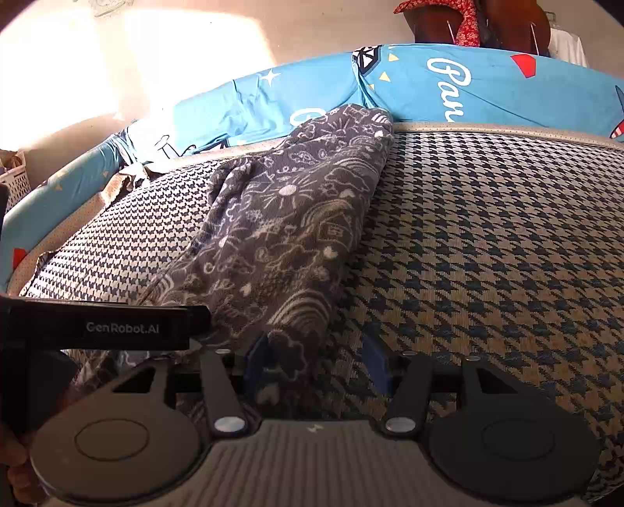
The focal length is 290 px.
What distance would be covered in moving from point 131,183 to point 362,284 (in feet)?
2.222

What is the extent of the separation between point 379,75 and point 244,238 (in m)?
0.424

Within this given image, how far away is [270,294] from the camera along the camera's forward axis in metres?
0.199

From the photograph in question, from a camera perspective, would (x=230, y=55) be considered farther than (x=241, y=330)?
Yes

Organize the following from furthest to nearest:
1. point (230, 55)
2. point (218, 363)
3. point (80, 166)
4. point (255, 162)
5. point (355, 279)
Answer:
point (230, 55), point (80, 166), point (255, 162), point (355, 279), point (218, 363)

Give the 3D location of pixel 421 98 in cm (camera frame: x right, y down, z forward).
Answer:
(19.4, -31.3, 43.7)

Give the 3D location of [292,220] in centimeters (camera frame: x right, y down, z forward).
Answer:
(-1.9, -4.2, 24.5)

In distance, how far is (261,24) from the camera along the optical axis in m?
0.833

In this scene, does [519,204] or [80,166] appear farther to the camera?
[80,166]

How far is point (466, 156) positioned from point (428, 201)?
0.132 metres

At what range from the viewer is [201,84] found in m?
0.845

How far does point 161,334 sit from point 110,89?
1.047 m

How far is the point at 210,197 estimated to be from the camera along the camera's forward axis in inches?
11.87

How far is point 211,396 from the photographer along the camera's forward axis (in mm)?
66

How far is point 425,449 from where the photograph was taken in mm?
47

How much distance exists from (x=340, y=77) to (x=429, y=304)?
0.475m

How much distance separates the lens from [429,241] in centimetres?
24.2

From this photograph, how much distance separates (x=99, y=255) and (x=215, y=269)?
31.6 centimetres

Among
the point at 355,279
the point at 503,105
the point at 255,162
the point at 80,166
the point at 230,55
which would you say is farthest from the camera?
the point at 230,55

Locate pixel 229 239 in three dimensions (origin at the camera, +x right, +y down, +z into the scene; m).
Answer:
(-0.076, -0.027, 0.250)

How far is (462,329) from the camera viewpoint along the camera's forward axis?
0.549ft

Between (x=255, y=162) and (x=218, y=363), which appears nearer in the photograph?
(x=218, y=363)

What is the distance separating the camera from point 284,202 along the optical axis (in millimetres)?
263
